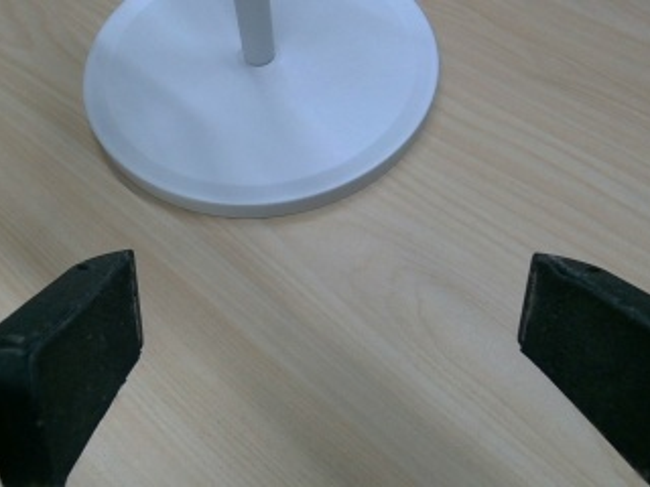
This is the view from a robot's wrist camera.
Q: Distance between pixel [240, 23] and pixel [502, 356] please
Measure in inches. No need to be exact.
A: 8 in.
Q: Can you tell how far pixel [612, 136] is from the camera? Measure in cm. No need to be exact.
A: 25 cm.
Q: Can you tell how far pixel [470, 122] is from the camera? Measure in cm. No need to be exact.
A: 25 cm.
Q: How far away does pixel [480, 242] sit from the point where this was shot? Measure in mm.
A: 221 mm.
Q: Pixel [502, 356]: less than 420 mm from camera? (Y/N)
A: Y.
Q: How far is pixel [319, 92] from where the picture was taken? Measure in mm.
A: 247 mm.
